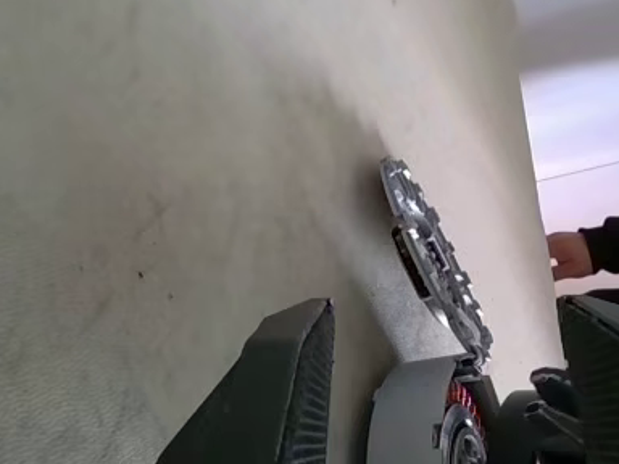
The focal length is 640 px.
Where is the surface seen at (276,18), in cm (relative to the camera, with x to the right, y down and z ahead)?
(-1.0, -6.8, 20.6)

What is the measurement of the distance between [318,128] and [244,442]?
0.158 m

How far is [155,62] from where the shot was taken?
0.144 m

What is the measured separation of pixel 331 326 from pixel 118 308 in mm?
38

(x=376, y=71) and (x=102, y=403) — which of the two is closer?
(x=102, y=403)

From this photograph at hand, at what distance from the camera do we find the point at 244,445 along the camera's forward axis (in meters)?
0.069

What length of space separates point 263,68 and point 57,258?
101 millimetres

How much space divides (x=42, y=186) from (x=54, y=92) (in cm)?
1.8

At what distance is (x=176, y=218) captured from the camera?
138mm

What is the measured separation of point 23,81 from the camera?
11.1 cm

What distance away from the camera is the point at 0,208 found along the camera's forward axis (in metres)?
0.101

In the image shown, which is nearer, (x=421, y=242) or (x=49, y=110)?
(x=49, y=110)

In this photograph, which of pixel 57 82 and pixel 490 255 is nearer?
pixel 57 82

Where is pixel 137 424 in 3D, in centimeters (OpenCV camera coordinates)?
(-3.0, 3.4, 11.3)

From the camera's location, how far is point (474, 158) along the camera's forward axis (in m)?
0.444

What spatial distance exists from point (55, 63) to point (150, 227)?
0.034 meters

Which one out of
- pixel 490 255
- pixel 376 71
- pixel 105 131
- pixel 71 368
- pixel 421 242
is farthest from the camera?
pixel 490 255

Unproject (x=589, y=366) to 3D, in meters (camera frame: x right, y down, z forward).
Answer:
(0.042, 0.020, 0.089)

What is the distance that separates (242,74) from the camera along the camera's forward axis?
0.178 m

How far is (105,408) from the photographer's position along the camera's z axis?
108mm

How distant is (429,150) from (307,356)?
0.255 m

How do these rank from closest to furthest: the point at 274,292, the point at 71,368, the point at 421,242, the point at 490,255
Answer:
the point at 71,368, the point at 274,292, the point at 421,242, the point at 490,255

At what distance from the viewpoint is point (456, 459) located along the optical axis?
0.171 m
